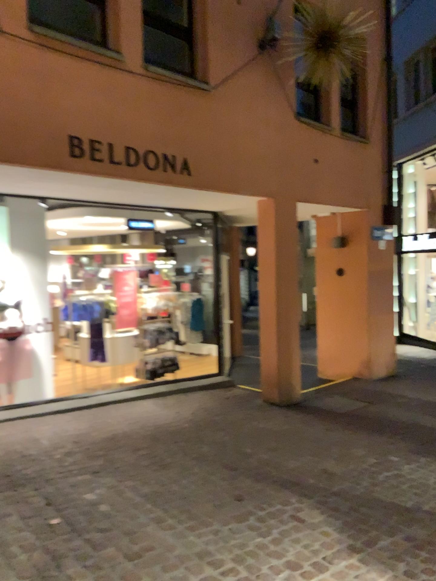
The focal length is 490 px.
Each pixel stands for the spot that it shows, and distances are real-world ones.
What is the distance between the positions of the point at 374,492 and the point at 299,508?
694 mm

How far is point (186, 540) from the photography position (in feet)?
9.16

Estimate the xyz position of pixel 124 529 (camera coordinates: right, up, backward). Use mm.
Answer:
(-543, -1442, -2873)

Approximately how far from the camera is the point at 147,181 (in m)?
4.54

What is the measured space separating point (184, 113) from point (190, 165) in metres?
0.52

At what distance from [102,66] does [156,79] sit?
0.61m

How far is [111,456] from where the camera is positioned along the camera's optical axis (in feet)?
13.2

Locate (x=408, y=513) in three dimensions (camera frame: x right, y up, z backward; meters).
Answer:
(1.29, -1.54, -3.29)

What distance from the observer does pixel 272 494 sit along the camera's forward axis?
136 inches

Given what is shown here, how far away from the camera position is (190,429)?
16.0 ft

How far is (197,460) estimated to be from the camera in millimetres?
4023

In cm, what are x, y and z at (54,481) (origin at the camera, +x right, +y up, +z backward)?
(-116, -141, -348)

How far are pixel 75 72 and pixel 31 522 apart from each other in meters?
3.34

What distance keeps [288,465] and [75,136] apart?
324 cm

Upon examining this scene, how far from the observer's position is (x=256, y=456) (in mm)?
4211

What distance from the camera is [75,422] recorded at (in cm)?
491

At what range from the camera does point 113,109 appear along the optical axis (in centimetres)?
427
